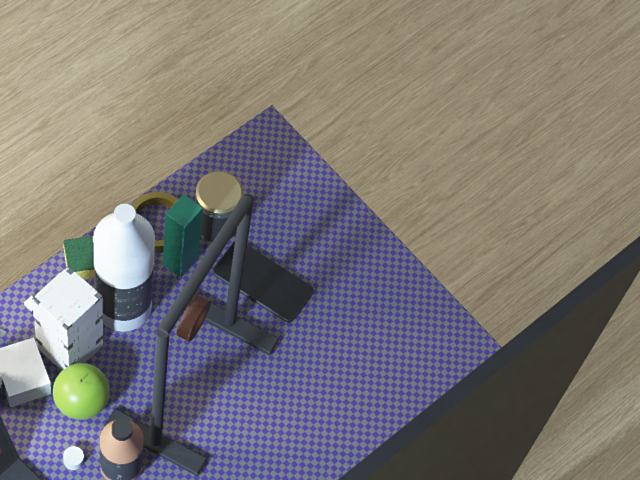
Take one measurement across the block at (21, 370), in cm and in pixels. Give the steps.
Real span ~ 8.8 cm
Edge pixels: (13, 344), (31, 400)
Span in the image = sqrt((31 - 13)**2 + (400 - 344)**2) = 59 px
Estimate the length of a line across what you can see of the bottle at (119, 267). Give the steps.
Real span ~ 8.5 cm
Edge pixels: (94, 267), (153, 267)
Span in the image = 153 - 94 = 59 px
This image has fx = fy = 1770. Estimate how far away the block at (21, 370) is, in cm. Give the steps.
Depth = focal length * real span / span in the image = 1770 * 8.8 / 59 = 264.0 cm
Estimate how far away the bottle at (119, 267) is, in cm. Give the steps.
Depth = focal length * real span / span in the image = 1770 * 8.5 / 59 = 255.0 cm
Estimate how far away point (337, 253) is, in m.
2.840
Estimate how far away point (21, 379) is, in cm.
264.1
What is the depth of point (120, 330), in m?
2.738
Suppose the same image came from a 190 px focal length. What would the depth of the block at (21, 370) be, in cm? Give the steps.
Depth = focal length * real span / span in the image = 190 * 8.8 / 59 = 28.3 cm
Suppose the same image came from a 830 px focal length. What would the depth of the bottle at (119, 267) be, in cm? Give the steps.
Depth = focal length * real span / span in the image = 830 * 8.5 / 59 = 119.6 cm
